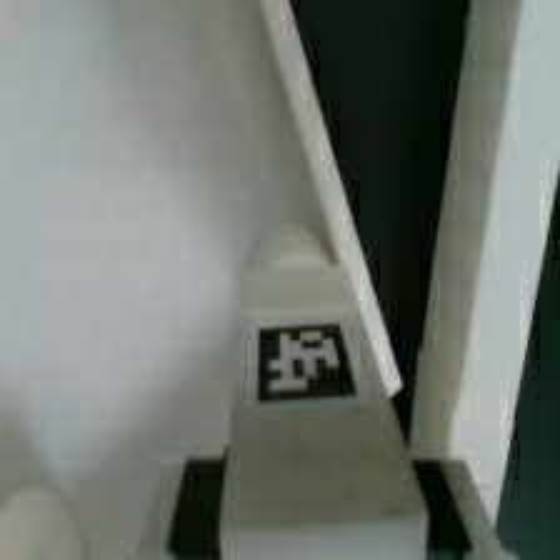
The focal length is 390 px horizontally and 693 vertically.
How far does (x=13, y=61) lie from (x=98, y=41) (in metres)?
0.028

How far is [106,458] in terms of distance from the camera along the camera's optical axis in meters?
0.153

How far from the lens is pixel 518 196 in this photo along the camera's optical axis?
0.388 ft

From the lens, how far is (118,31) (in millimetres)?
128

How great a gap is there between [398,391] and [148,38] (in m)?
0.118

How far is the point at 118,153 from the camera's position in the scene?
0.441ft

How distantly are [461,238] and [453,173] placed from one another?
0.051ft

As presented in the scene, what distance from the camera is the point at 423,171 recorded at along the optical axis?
0.477ft

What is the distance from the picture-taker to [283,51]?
12.5 cm

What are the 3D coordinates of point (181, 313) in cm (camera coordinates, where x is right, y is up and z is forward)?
(-3.8, -0.8, 14.5)

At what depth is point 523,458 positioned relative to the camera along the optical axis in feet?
0.551

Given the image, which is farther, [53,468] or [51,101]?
[53,468]

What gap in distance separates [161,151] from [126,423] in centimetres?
6.1

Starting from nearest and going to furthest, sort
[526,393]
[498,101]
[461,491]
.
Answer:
[461,491], [498,101], [526,393]

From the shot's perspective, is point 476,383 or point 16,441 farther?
point 16,441

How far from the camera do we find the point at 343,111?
14.0 cm

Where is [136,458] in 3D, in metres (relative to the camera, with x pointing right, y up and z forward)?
(-0.057, -0.040, 0.154)

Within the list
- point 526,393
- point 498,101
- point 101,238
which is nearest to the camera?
point 498,101

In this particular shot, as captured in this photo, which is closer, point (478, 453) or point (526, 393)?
point (478, 453)

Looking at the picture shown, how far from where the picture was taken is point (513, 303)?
124mm

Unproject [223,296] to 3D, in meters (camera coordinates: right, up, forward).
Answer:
(-0.022, -0.004, 0.145)

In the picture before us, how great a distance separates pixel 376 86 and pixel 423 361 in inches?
2.44

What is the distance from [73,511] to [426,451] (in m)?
0.137
